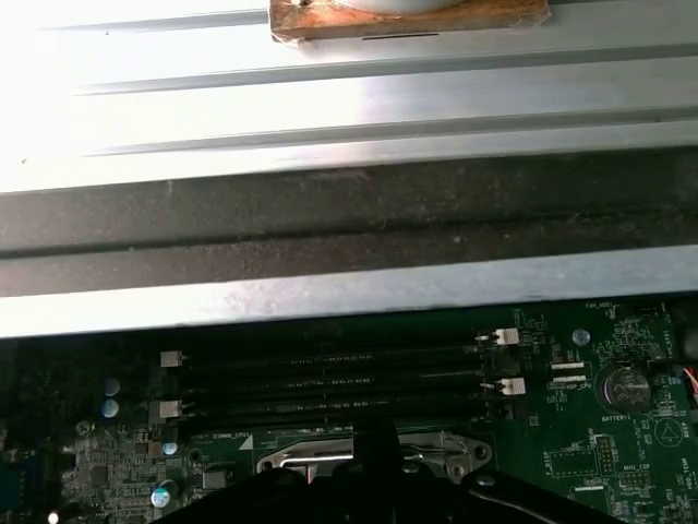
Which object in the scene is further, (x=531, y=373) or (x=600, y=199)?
(x=531, y=373)

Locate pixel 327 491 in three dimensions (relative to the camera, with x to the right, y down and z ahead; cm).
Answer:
(-0.5, 5.3, 10.2)

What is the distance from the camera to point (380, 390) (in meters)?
0.192

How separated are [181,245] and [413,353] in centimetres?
15.6

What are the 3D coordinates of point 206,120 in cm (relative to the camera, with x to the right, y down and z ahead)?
(-8.1, -8.3, 24.2)

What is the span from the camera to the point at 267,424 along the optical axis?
19.1cm

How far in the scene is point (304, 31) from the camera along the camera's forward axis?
24.2cm

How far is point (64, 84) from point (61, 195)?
0.254 m

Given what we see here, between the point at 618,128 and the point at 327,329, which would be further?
the point at 618,128

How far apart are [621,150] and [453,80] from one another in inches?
8.35

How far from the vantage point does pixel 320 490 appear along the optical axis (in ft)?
0.335

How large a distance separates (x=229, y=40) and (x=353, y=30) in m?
0.073

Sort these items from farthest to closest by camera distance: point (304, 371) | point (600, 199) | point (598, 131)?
point (598, 131) > point (304, 371) > point (600, 199)

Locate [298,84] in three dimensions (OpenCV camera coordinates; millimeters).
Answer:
(-29, -104, 245)

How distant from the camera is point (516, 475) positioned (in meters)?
0.187

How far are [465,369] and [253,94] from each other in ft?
0.612

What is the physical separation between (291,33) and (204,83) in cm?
5.8

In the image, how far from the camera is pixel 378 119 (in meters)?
0.240

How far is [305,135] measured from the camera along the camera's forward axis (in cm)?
23.9

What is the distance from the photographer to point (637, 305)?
20.1cm

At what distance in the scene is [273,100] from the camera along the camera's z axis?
244mm

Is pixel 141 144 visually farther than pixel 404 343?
Yes

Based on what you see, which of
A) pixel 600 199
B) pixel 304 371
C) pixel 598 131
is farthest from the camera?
pixel 598 131
